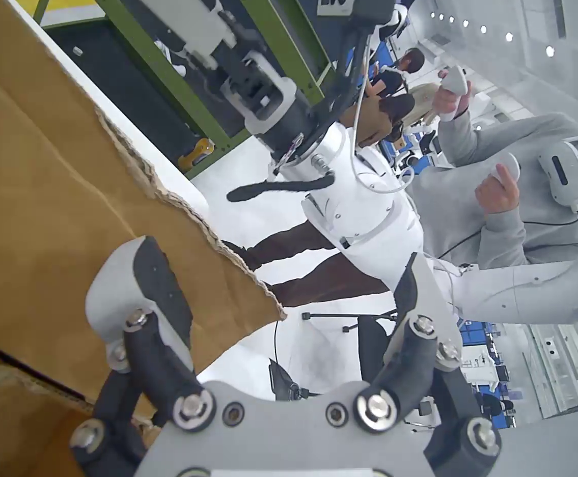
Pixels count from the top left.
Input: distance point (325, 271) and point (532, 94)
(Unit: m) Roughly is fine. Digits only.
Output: 6.00
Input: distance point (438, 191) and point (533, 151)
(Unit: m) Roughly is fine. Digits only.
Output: 0.24
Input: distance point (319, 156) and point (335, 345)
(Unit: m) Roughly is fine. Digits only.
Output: 1.74
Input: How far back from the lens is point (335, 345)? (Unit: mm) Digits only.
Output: 1724
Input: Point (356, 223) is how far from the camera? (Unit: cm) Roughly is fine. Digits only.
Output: 29
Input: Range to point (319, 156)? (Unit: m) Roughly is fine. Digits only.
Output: 0.23
